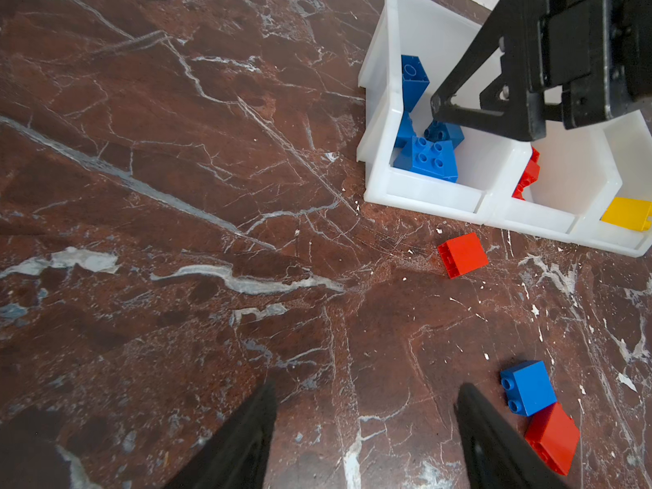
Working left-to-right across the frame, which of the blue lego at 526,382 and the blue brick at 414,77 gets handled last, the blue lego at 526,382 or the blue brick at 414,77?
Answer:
the blue lego
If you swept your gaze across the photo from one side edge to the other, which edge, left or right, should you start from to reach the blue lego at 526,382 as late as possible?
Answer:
left
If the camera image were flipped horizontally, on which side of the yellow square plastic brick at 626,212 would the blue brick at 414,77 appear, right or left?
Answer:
right
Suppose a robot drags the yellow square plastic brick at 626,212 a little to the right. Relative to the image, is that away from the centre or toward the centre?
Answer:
away from the centre
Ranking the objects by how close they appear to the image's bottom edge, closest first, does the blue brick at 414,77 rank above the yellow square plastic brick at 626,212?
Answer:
no
